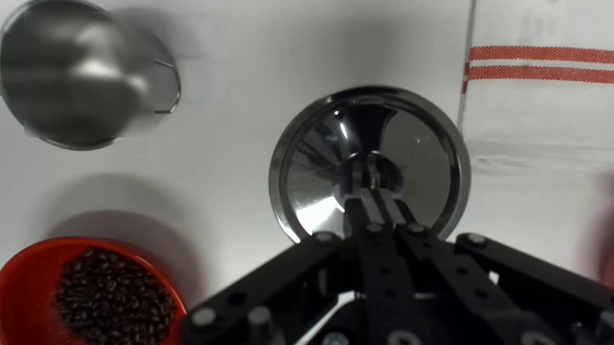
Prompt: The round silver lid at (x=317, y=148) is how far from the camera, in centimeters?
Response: 17.9cm

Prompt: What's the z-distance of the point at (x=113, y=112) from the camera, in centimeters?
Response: 22.6cm

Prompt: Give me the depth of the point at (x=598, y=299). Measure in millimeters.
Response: 95mm

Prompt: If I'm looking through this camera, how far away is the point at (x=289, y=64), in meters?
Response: 0.287m

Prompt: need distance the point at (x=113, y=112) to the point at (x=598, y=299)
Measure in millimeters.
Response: 252mm

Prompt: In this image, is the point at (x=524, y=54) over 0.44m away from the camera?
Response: No

